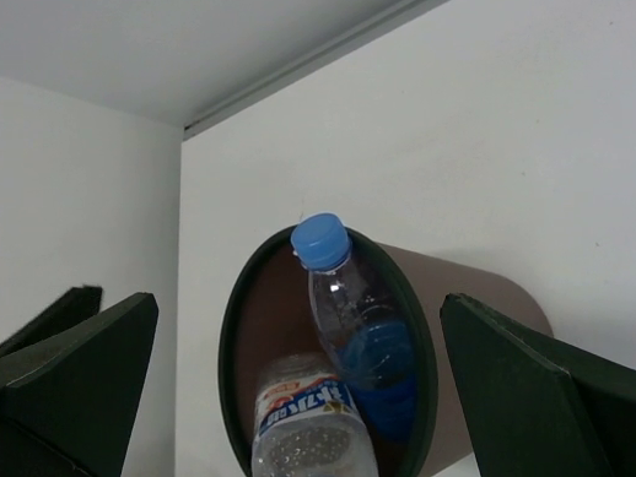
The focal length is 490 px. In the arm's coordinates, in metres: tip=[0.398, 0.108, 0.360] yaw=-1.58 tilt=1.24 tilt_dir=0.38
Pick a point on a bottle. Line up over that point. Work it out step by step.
Bottle: pixel (313, 456)
Where the gripper would land: (629, 321)
Error right in the image ≈ -0.079 m
Error up in the image ≈ -0.071 m
Image right, in the arm's axes = (cos(yaw), sin(yaw)) = (cos(-1.58), sin(-1.58)) = (-0.009, -1.000)
Image up, in the arm's axes = (-sin(yaw), cos(yaw)) = (1.000, -0.009)
Move = error right × image right + error up × image up = -0.079 × (-0.009, -1.000) + (-0.071) × (1.000, -0.009) = (-0.070, 0.080) m
Target = tip + move = (0.398, 0.108) + (-0.070, 0.080) = (0.328, 0.188) m
Distance to move = √((-0.070)² + 0.080²) = 0.106 m
Lined up before moving (within 0.02 m)? 0.106 ≥ 0.02, so no
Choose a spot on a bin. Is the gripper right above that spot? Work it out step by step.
Bin: pixel (267, 325)
Where the gripper would land: (629, 321)
Error right in the image ≈ -0.214 m
Error up in the image ≈ -0.001 m
Image right, in the arm's axes = (cos(yaw), sin(yaw)) = (cos(-1.58), sin(-1.58)) = (-0.009, -1.000)
Image up, in the arm's axes = (-sin(yaw), cos(yaw)) = (1.000, -0.009)
Move = error right × image right + error up × image up = -0.214 × (-0.009, -1.000) + (-0.001) × (1.000, -0.009) = (0.001, 0.214) m
Target = tip + move = (0.398, 0.108) + (0.001, 0.214) = (0.399, 0.322) m
Distance to move = √(0.001² + 0.214²) = 0.214 m
Lined up (within 0.02 m)? 0.214 ≥ 0.02, so no
